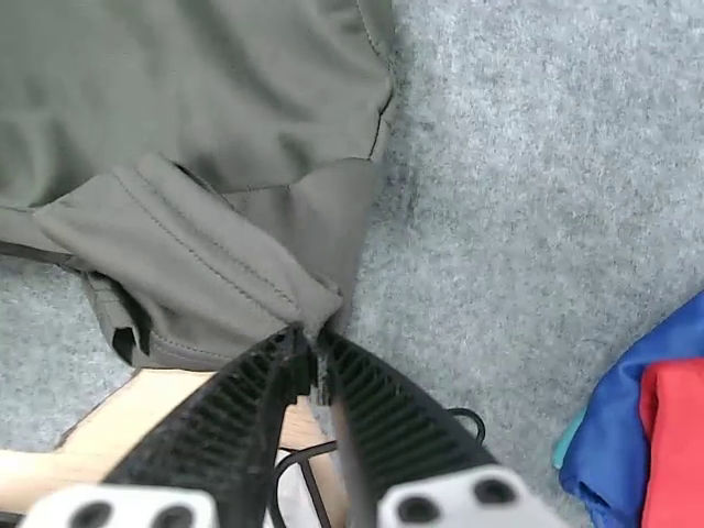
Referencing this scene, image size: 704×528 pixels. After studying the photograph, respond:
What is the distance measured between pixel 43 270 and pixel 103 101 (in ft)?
0.28

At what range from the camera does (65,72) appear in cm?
23.3

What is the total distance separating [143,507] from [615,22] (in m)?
0.27

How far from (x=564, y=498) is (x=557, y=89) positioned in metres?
0.21

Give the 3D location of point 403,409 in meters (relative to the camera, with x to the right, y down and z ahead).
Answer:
(0.011, 0.030, 0.098)

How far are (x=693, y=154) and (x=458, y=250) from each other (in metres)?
0.13

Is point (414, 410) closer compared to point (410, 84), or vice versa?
point (414, 410)

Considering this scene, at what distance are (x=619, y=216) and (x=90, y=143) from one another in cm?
25.9

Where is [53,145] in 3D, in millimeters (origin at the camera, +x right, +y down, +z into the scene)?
(-136, -52, 234)

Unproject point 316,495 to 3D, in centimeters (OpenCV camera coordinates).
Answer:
(-1.5, 12.0, 25.2)

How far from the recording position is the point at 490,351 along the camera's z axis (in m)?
0.25

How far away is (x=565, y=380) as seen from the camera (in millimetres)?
257

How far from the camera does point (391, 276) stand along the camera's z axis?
0.25m

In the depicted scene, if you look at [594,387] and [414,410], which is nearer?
[414,410]

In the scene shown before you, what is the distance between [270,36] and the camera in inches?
9.16

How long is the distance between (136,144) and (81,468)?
0.537 ft

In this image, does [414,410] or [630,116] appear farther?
[630,116]

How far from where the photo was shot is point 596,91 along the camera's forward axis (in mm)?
242

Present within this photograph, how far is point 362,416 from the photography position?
9.8 centimetres

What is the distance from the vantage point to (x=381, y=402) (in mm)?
101

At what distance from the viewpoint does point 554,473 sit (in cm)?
26.4
